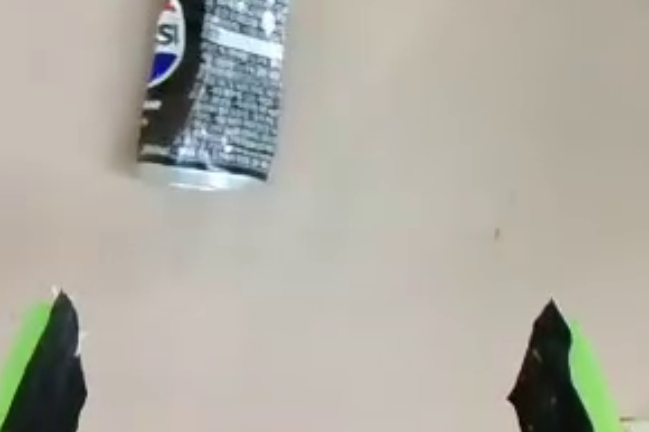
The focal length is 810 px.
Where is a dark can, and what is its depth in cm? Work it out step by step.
Location: (222, 45)
Edge pixels: (156, 36), (285, 53)
Size in the image = √((285 − 156)² + (53 − 36)²) = 130 px
Real size ≈ 5.3 cm
Depth = focal length × real size ÷ size in the image = 810 × 5.3 ÷ 130 = 33.0 cm
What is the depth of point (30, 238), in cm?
33.2
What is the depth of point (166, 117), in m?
0.319
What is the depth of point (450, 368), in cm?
40.5
